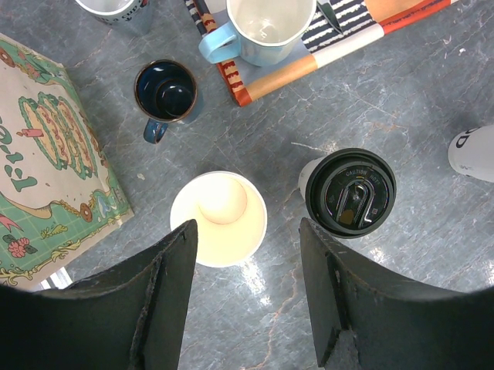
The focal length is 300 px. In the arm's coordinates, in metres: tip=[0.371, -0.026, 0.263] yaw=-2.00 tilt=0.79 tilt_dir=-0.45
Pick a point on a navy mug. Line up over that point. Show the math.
Navy mug: at (167, 94)
Where the gripper would land: (246, 190)
Error right in the picture: about -0.096 m
Error up in the picture: about 0.110 m
Picture right, in the arm's axes = (cos(yaw), sin(yaw)) = (cos(-2.00), sin(-2.00)) = (-0.416, -0.909)
Picture up, in the arm's axes = (-sin(yaw), cos(yaw)) = (0.909, -0.416)
Move = error right * picture right + error up * picture up = -0.096 * (-0.416, -0.909) + 0.110 * (0.909, -0.416) = (0.140, 0.042) m
New position = tip + move = (0.371, -0.026) + (0.140, 0.042) = (0.511, 0.016) m
Length of the move = sqrt(0.140^2 + 0.042^2) = 0.146 m
Lined up before moving (within 0.02 m)? 0.146 >= 0.02, so no
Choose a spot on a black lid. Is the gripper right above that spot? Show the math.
Black lid: at (350, 192)
Where the gripper would land: (246, 190)
Error right in the picture: about 0.098 m
Error up in the picture: about -0.001 m
Picture right, in the arm's axes = (cos(yaw), sin(yaw)) = (cos(-2.00), sin(-2.00)) = (-0.416, -0.909)
Picture up, in the arm's axes = (-sin(yaw), cos(yaw)) = (0.909, -0.416)
Move = error right * picture right + error up * picture up = 0.098 * (-0.416, -0.909) + (-0.001) * (0.909, -0.416) = (-0.042, -0.089) m
New position = tip + move = (0.371, -0.026) + (-0.042, -0.089) = (0.329, -0.115) m
Length of the move = sqrt((-0.042)^2 + (-0.089)^2) = 0.098 m
Lined up (within 0.02 m)? 0.098 >= 0.02, so no
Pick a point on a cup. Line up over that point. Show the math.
Cup: at (263, 30)
Where the gripper would land: (246, 190)
Error right in the picture: about 0.023 m
Error up in the picture: about 0.189 m
Picture right, in the arm's axes = (cos(yaw), sin(yaw)) = (cos(-2.00), sin(-2.00)) = (-0.416, -0.909)
Picture up, in the arm's axes = (-sin(yaw), cos(yaw)) = (0.909, -0.416)
Move = error right * picture right + error up * picture up = 0.023 * (-0.416, -0.909) + 0.189 * (0.909, -0.416) = (0.162, -0.100) m
New position = tip + move = (0.371, -0.026) + (0.162, -0.100) = (0.533, -0.126) m
Length of the move = sqrt(0.162^2 + (-0.100)^2) = 0.190 m
Lined up before moving (within 0.02 m)? 0.190 >= 0.02, so no
